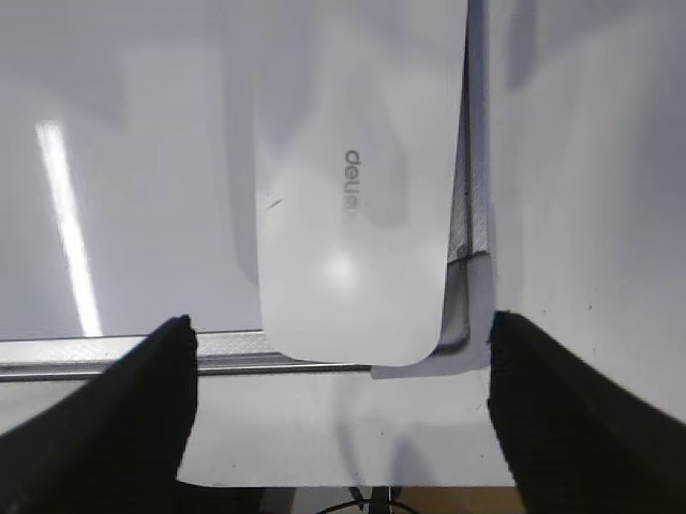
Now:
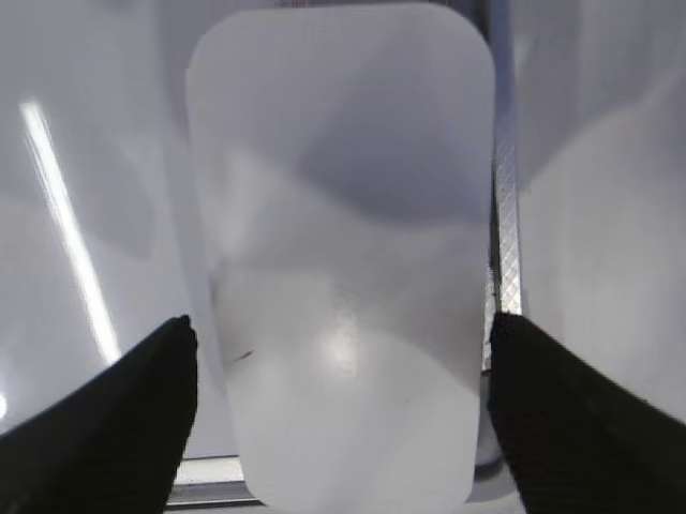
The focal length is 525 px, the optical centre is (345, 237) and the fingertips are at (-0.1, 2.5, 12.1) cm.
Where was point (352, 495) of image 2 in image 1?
[348, 338]
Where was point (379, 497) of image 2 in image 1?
[367, 341]
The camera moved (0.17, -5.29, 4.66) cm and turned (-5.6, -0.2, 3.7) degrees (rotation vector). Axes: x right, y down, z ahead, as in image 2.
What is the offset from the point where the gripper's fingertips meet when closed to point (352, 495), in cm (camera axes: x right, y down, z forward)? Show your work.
Match in image 1: (348, 338)
Lens distortion: small
Corrected for the turn = (348, 338) rotated by (5.6, 0.2, -3.7) degrees = (355, 285)
Shift in y = 285 − 495 = -210 px
Pixels from centre = 285 − 237 = 48 px
Depth = (focal length × move down − pixels from centre × move ahead) / shift = (525 × (-5.29) − 48 × 4.66) / (-210) = (-2777.25 − 223.68) / (-210) = -3000.93 / (-210) = 14.3 cm
Right of the camera = (x − centre x) × depth / focal length = (352 − 345) × 14.3 / 525 = 0.2 cm
Down from the camera = (y − centre y) × depth / focal length = (495 − 237) × 14.3 / 525 = 7.0 cm
From the fingertips = (right, down, depth) − fingertips = (0.2, 7.0, 14.3) − (-0.1, 2.5, 12.1) = (0.3, 4.5, 2.2) cm
Between the fingers? no
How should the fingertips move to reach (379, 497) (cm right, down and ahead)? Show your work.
Match in image 1: (367, 341)
Lens distortion: small
Corrected for the turn = (367, 341) rotated by (5.6, 0.2, -3.7) degrees = (373, 287)
Shift in y = 287 − 497 = -210 px
Pixels from centre = 287 − 237 = 50 px
Depth = (focal length × move down − pixels from centre × move ahead) / shift = (525 × (-5.29) − 50 × 4.66) / (-210) = (-2777.25 − 233) / (-210) = -3010.25 / (-210) = 14.3 cm
Right of the camera = (x − centre x) × depth / focal length = (379 − 345) × 14.3 / 525 = 0.9 cm
Down from the camera = (y − centre y) × depth / focal length = (497 − 237) × 14.3 / 525 = 7.1 cm
From the fingertips = (right, down, depth) − fingertips = (0.9, 7.1, 14.3) − (-0.1, 2.5, 12.1) = (1.0, 4.6, 2.2) cm
Between the fingers? no
